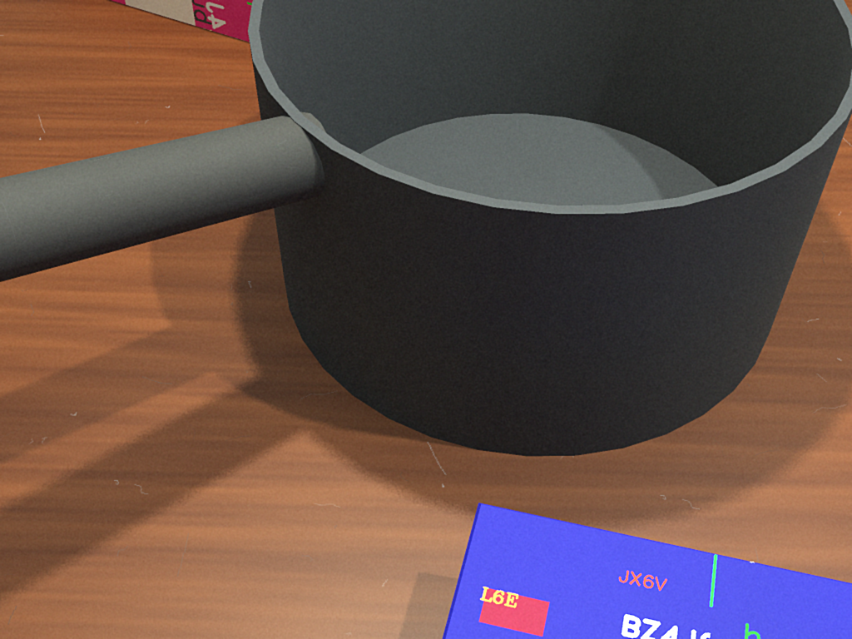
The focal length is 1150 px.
### Would the pot located at x=484, y=273 be more than 26 inches from the camera in this shot?
No.

### What is the distance between the camera and the surface at x=721, y=61?
About 15 inches.

### Give the 3D distance separating the surface at x=275, y=506 and the pot located at x=484, y=273.
About 4 inches.

### I want to know how far the surface at x=301, y=152 is from the camera.
About 11 inches.

### Is the gap between the camera and the surface at x=478, y=621 smaller than 13 inches?
Yes.

### Estimate the distance between the camera and the surface at x=581, y=574.
About 10 inches.

